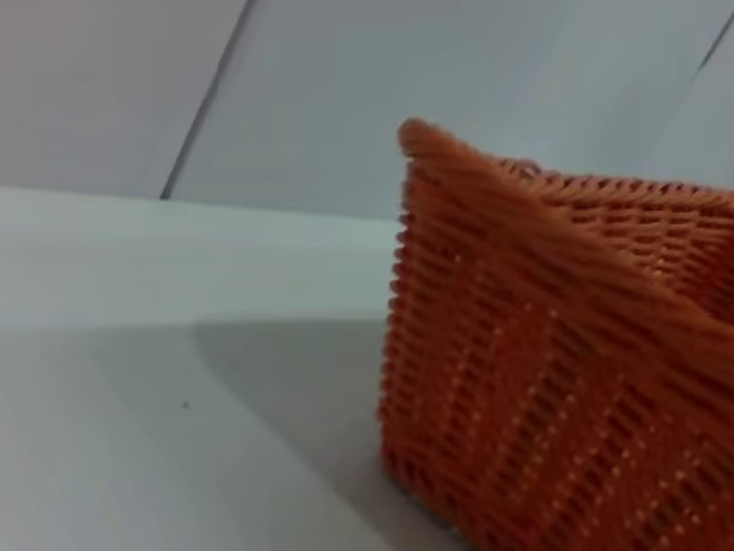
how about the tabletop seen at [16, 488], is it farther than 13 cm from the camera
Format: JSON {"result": true}
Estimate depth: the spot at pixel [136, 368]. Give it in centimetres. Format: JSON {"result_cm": 34.0}
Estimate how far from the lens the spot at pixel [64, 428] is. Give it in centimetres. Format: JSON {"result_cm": 29.4}
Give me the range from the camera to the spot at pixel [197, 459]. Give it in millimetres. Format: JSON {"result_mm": 310}
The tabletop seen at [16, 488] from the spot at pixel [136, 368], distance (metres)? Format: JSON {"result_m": 0.080}
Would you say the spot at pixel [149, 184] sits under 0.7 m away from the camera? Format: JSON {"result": true}
